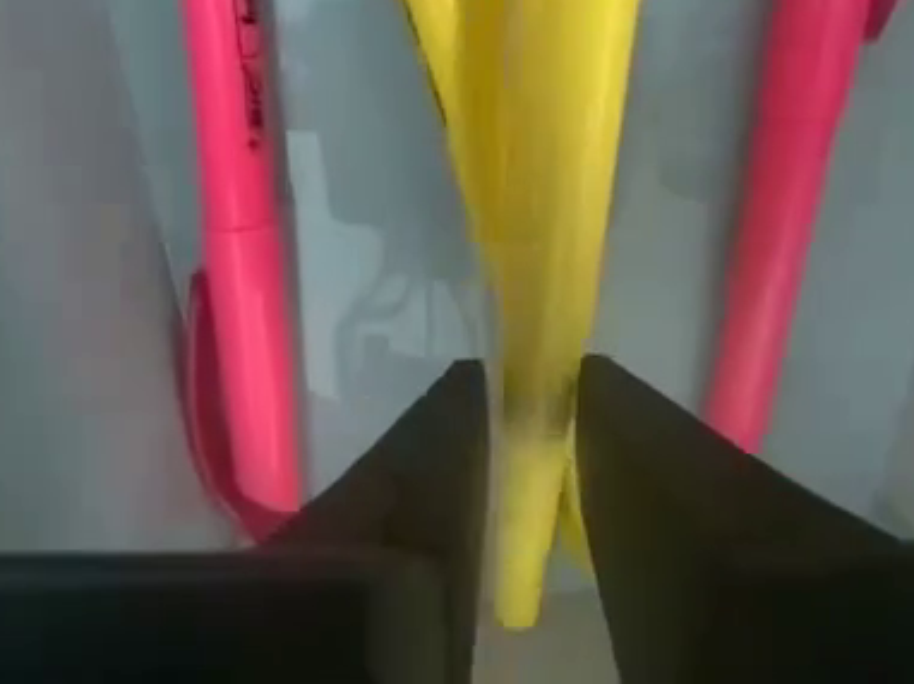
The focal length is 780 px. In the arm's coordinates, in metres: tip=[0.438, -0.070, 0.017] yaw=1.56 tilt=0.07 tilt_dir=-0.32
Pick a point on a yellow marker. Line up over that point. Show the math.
Yellow marker: pixel (543, 157)
Where the gripper would land: (537, 387)
Offset right in the picture ≈ -0.001 m
Offset up in the picture ≈ 0.035 m
Picture right, in the arm's axes = (cos(yaw), sin(yaw)) = (cos(1.56), sin(1.56)) = (0.011, 1.000)
Picture up, in the arm's axes = (-sin(yaw), cos(yaw)) = (-1.000, 0.011)
Move = offset right × picture right + offset up × picture up = -0.001 × (0.011, 1.000) + 0.035 × (-1.000, 0.011) = (-0.035, -0.001) m
Target = tip + move = (0.438, -0.070) + (-0.035, -0.001) = (0.403, -0.071) m
Distance to move = √((-0.035)² + (-0.001)²) = 0.035 m
Lined up before the move (within 0.02 m)? 0.035 ≥ 0.02, so no
